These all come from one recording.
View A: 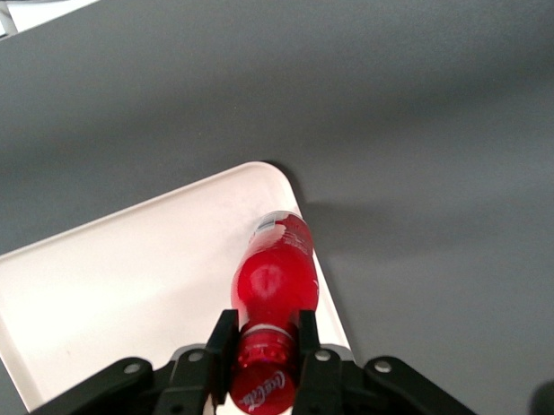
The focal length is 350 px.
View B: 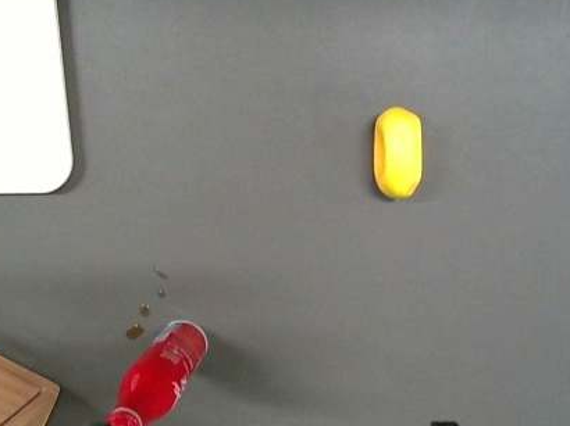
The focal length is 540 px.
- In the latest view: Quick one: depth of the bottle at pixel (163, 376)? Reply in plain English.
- Around 458mm.
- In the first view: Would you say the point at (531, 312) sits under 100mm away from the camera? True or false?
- false
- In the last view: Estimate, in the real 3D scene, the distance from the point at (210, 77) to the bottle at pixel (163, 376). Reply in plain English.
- Just about 283mm.
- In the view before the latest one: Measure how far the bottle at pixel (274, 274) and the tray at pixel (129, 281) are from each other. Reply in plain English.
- I'd say 244mm.
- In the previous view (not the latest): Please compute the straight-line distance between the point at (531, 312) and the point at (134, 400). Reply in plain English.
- Around 375mm.
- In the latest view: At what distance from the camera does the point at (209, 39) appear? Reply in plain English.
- It's about 521mm away.
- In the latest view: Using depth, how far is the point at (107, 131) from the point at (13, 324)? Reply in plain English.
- Roughly 241mm in a straight line.
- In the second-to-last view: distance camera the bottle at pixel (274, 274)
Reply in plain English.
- Roughly 182mm.
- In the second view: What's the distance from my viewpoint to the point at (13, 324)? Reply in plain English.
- The camera is 585mm from the point at (13, 324).
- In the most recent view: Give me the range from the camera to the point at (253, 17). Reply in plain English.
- That's 515mm.
